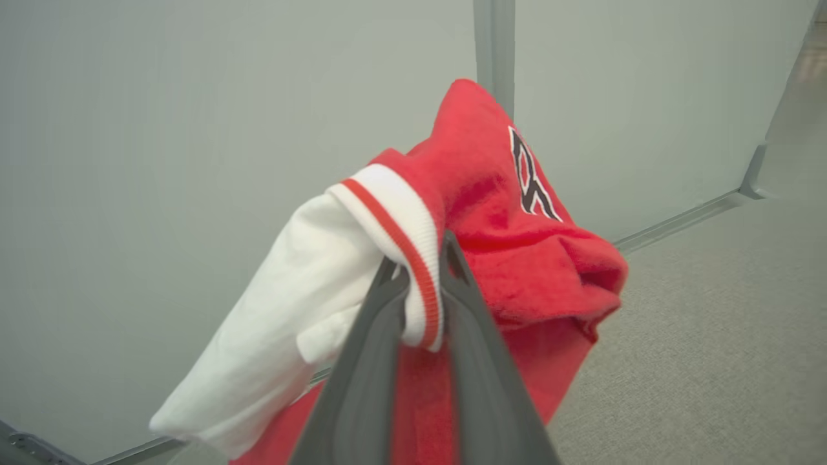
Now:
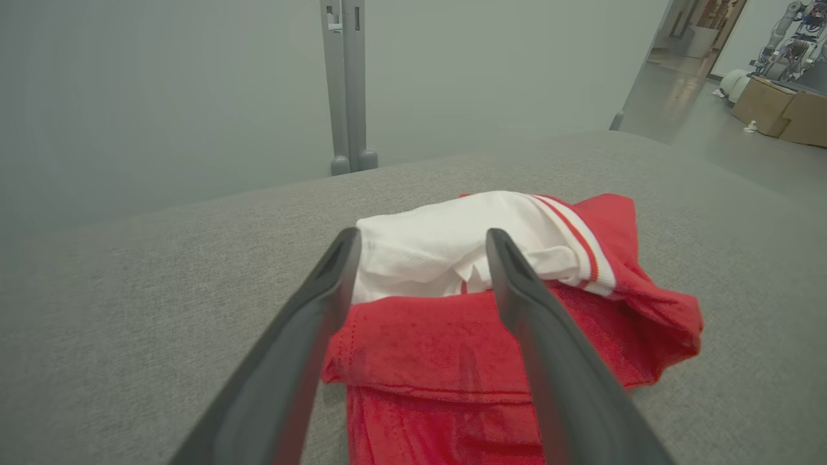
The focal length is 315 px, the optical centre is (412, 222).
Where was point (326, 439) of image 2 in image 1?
out of view
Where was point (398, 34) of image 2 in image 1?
[544, 148]
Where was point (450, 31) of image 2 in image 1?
[589, 133]
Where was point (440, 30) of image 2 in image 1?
[580, 134]
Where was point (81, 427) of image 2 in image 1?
out of view
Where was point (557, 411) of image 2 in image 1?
on the gripper
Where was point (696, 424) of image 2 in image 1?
out of view
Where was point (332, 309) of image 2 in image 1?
on the gripper
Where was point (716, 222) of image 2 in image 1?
out of view
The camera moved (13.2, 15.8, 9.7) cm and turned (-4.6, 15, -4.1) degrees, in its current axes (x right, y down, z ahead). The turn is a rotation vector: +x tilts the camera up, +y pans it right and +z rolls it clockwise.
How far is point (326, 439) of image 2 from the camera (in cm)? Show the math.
Match in image 1: out of view, so can't triangulate
Estimated depth ≈ 14.4 cm
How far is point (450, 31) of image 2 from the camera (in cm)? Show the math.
Match in image 1: (589, 133)
Lens distortion: small
Without the rotation = (589, 133) rotated by (4.6, -15, 4.1) degrees = (501, 125)
Parallax in y = 125 − 31 = 94 px
Pixels from centre = 125 − 222 = -97 px
Depth = (focal length × move down − pixels from centre × move ahead) ÷ parallax = (315 × 15.8 − (-97) × 9.7) ÷ 94 = (4977 − (-940.9)) ÷ 94 = 5917.9 ÷ 94 = 63.0 cm
